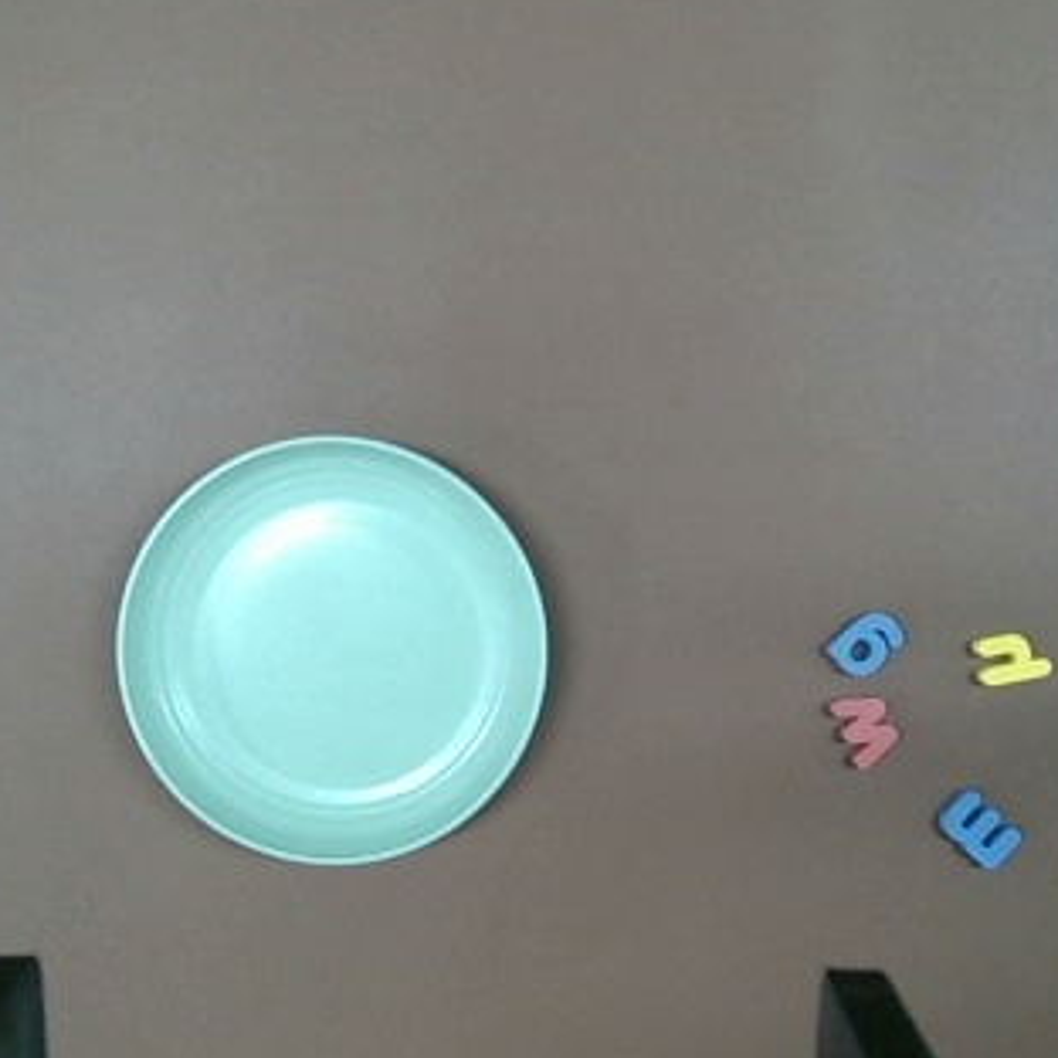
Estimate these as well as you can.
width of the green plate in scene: 198mm
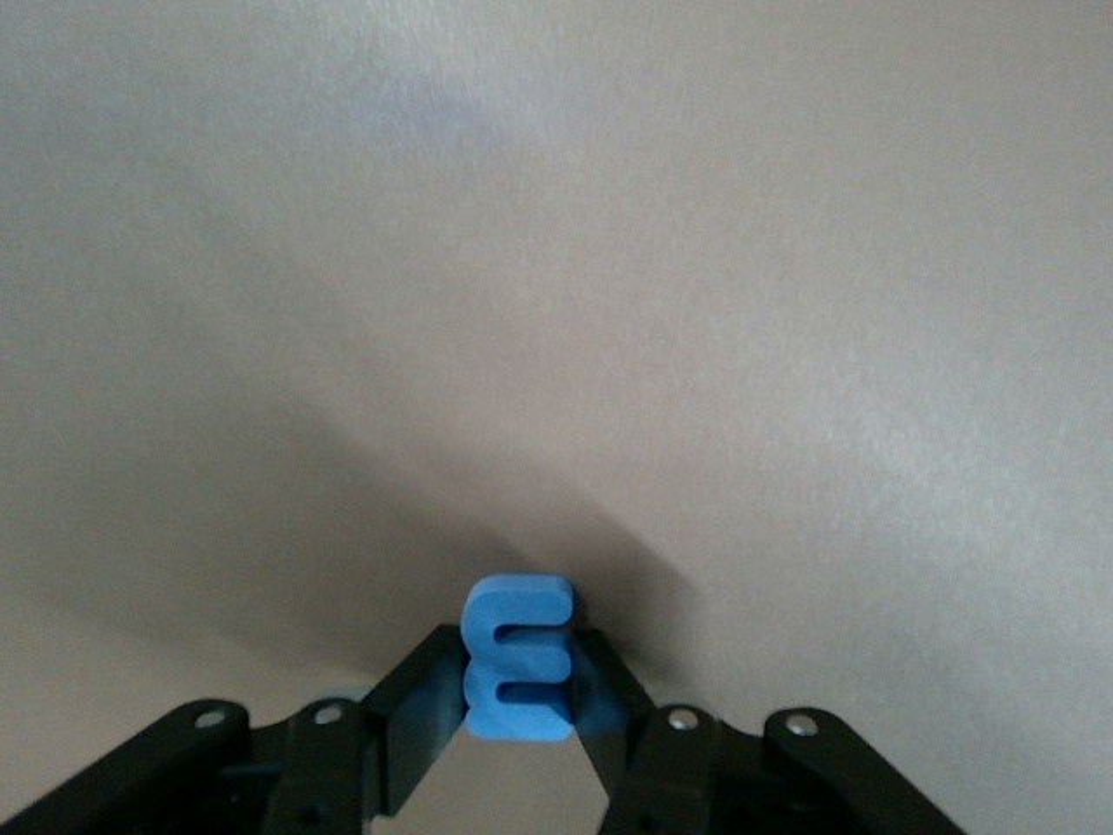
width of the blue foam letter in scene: 20mm
